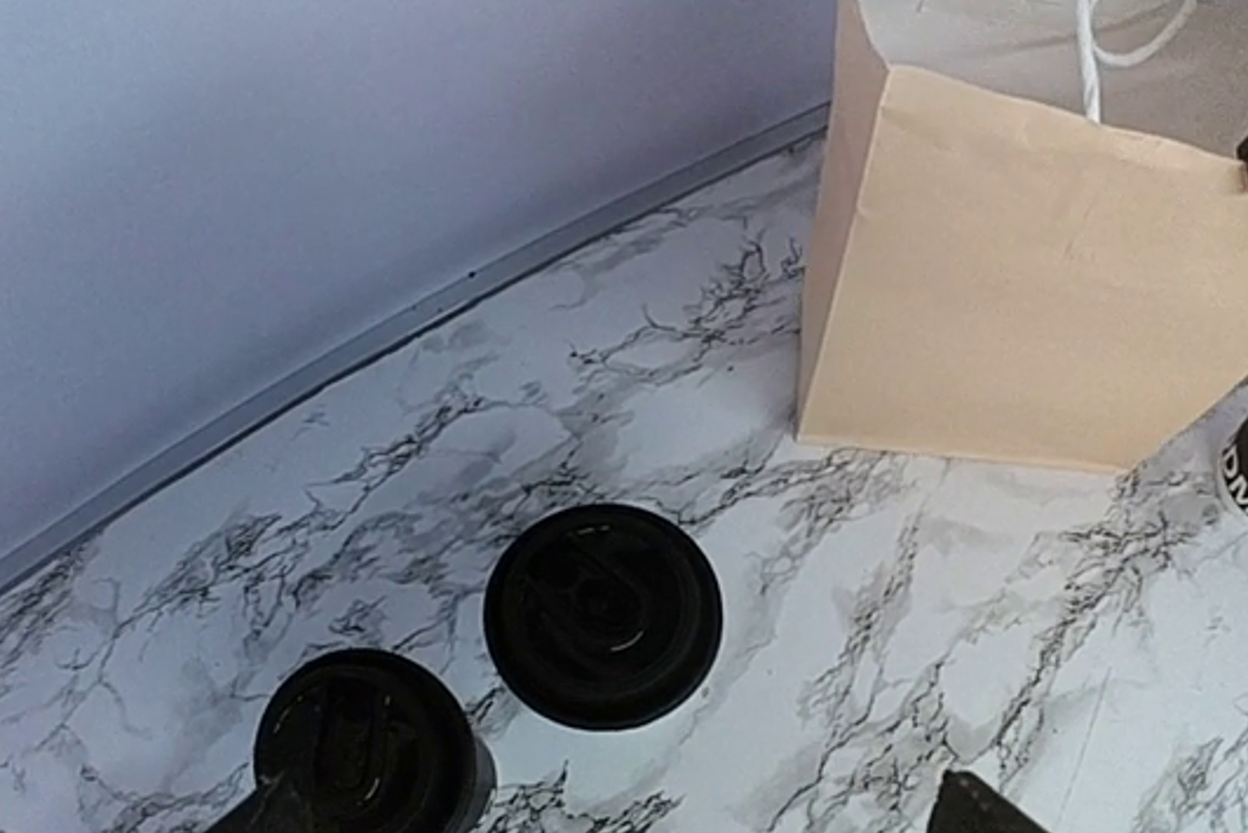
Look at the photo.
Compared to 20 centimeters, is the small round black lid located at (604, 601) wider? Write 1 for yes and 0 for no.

0

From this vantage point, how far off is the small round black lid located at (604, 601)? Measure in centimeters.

28.2 centimeters

